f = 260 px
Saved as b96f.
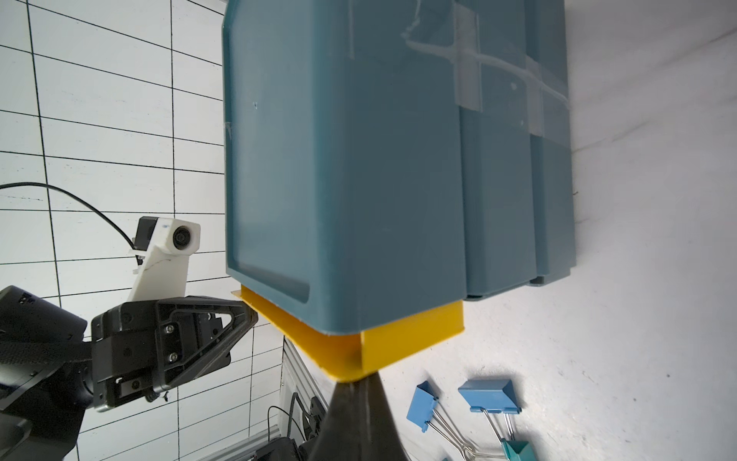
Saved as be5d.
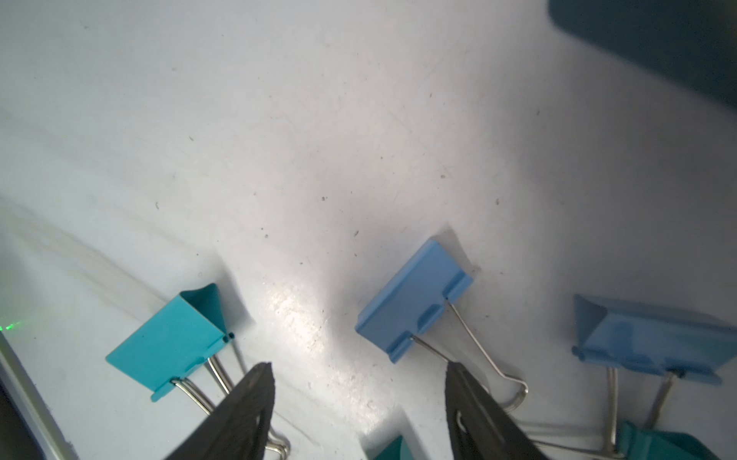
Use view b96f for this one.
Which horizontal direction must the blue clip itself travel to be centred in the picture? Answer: Left.
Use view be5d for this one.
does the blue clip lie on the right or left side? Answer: Left.
